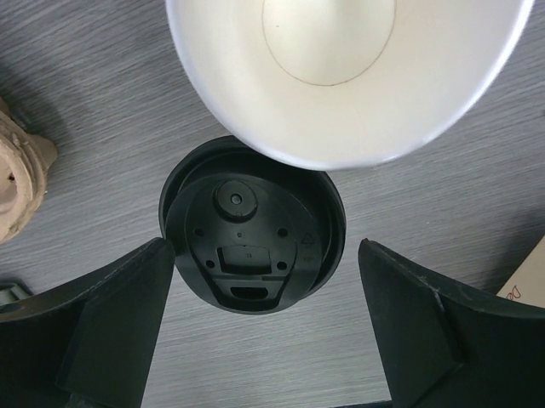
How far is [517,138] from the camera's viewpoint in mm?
215

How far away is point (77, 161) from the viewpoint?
25.2 cm

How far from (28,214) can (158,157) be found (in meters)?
0.091

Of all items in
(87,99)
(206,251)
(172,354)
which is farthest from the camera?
(172,354)

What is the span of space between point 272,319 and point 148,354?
7.84 inches

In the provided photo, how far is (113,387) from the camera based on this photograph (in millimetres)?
93

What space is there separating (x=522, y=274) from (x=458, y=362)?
0.684 ft

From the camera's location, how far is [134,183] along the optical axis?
256 mm

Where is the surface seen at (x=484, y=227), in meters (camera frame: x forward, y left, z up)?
(0.247, -0.157, -0.016)

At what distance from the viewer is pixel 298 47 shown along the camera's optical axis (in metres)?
0.167

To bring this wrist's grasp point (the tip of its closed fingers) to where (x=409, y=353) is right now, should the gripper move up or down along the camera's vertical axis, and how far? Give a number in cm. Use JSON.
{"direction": "down", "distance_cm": 2.5}

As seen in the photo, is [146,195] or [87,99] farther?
[146,195]

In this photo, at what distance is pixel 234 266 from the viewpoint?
0.153 meters

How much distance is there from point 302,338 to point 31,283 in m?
0.264

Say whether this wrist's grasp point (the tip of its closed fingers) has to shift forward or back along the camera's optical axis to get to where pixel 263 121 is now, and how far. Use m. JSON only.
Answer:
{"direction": "back", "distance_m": 0.051}

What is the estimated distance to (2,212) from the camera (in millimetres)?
209

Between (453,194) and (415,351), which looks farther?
(453,194)

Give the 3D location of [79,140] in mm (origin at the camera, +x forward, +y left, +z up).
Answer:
(244, 143, 48)

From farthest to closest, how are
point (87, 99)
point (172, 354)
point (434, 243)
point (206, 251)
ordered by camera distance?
point (172, 354) → point (434, 243) → point (87, 99) → point (206, 251)

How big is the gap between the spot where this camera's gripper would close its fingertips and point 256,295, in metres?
0.027

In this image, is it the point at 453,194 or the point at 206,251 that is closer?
the point at 206,251

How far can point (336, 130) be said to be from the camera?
11.2 centimetres

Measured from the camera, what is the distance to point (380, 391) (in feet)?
1.119

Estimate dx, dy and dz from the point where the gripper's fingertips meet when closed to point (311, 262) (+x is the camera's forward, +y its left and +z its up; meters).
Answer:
(-0.004, -0.020, -0.006)

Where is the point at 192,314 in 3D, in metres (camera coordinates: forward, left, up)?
(0.315, 0.076, -0.103)
